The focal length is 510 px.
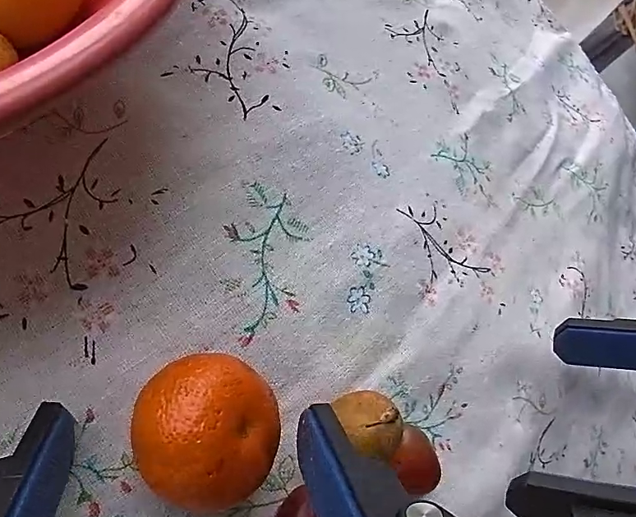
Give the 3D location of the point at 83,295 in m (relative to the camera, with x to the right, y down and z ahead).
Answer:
(-0.063, 0.010, 0.127)

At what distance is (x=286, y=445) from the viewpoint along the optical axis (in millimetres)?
144

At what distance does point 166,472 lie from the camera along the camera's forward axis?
100 mm

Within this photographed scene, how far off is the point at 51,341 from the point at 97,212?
4.0 cm

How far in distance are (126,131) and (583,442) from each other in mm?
247

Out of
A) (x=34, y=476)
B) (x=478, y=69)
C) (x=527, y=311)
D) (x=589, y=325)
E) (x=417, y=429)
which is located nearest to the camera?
(x=34, y=476)

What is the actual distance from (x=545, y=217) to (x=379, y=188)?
0.115m

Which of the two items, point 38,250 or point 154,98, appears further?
point 154,98

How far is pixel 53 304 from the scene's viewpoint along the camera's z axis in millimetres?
122

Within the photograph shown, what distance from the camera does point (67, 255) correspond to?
12.8 cm

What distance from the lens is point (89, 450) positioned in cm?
11.6

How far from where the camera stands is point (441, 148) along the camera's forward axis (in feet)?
0.722

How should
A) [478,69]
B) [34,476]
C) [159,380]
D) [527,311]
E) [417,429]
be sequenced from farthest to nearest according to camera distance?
[478,69], [527,311], [417,429], [159,380], [34,476]

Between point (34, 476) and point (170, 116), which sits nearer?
point (34, 476)

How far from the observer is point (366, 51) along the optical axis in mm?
220

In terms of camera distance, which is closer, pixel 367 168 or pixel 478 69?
pixel 367 168

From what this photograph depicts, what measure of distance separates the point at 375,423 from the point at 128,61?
14.0cm

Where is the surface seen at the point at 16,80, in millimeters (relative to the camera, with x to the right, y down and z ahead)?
(-54, -35, 79)

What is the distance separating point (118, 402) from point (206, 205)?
2.57 inches

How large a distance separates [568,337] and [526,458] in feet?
0.178

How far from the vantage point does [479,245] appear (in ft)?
0.689

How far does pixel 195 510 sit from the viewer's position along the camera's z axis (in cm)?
10.6

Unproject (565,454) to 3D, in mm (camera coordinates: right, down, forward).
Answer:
(125, 89, 211)
